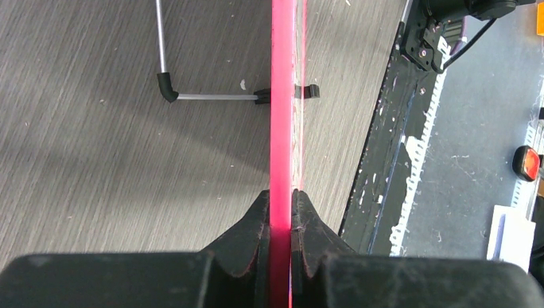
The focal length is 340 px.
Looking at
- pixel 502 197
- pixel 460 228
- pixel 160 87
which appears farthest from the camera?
pixel 502 197

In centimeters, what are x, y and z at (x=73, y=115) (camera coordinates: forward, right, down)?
(27.4, -15.5, -3.1)

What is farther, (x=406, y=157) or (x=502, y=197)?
(x=502, y=197)

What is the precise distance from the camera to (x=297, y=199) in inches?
4.86

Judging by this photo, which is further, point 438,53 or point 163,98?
point 438,53

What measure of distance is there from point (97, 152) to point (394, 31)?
404 mm

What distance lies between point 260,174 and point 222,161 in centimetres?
4.7

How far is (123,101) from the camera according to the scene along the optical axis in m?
0.293

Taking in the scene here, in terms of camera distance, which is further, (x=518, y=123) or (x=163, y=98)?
(x=518, y=123)

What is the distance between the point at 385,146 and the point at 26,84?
1.327 ft

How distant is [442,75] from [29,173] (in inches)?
21.71

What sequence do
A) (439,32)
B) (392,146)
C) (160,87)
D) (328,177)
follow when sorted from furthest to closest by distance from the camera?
1. (439,32)
2. (392,146)
3. (328,177)
4. (160,87)

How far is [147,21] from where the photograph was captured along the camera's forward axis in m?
0.299

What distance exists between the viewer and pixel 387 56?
0.469 m

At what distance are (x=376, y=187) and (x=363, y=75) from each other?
153 millimetres

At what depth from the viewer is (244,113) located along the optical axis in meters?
0.355

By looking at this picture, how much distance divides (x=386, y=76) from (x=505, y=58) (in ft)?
1.185

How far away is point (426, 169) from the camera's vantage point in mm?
530

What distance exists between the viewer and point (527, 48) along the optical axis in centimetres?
70.4

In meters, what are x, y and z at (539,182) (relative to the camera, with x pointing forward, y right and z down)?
(0.777, 0.630, 0.067)

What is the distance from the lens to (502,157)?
2.194 feet

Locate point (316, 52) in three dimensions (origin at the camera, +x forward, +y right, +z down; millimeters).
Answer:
(400, 52, -118)

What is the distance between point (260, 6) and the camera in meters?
0.357
